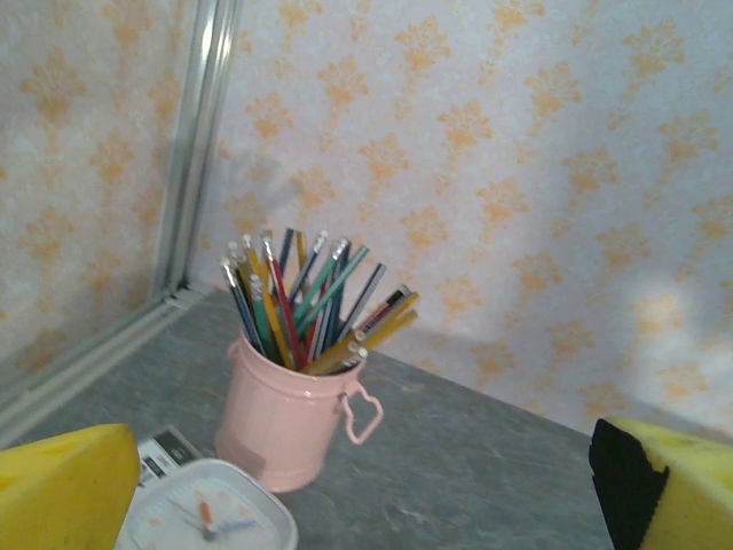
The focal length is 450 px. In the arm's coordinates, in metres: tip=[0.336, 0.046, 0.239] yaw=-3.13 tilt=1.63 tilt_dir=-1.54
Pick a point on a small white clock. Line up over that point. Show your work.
Small white clock: at (206, 516)
Where the gripper would land: below the image
Error right in the image ≈ -0.036 m
Error up in the image ≈ 0.122 m
Image right, in the arm's axes = (cos(yaw), sin(yaw)) = (cos(-3.13), sin(-3.13)) = (-1.000, -0.012)
Image up, in the arm's axes = (-sin(yaw), cos(yaw)) = (0.012, -1.000)
Move = error right × image right + error up × image up = -0.036 × (-1.000, -0.012) + 0.122 × (0.012, -1.000) = (0.037, -0.122) m
Goal = tip + move = (0.336, 0.046) + (0.037, -0.122) = (0.373, -0.076) m
Distance to move = √(0.037² + (-0.122)²) = 0.127 m
Lined up before moving (within 0.02 m)? 0.127 ≥ 0.02, so no
